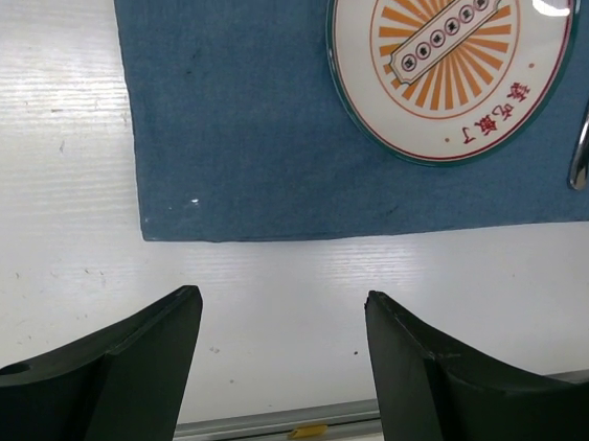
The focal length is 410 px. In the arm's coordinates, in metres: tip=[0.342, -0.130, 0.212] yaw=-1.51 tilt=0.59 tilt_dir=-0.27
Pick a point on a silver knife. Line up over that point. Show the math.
Silver knife: at (580, 166)
Spot straight below the gripper: (239, 194)
Gap right in the picture ≈ 0.313 m
Gap up in the picture ≈ 0.018 m
Picture right, in the arm's axes = (cos(yaw), sin(yaw)) = (cos(-1.51), sin(-1.51)) = (0.061, -0.998)
Picture up, in the arm's axes = (-sin(yaw), cos(yaw)) = (0.998, 0.061)
Move = gap right · picture right + gap up · picture up = 0.313 · (0.061, -0.998) + 0.018 · (0.998, 0.061) = (0.037, -0.311) m
Goal = tip + move = (0.342, -0.130) + (0.037, -0.311) = (0.379, -0.441) m
Distance to move = √(0.037² + (-0.311)²) = 0.313 m
Lined up before moving (within 0.02 m)? 0.313 ≥ 0.02, so no
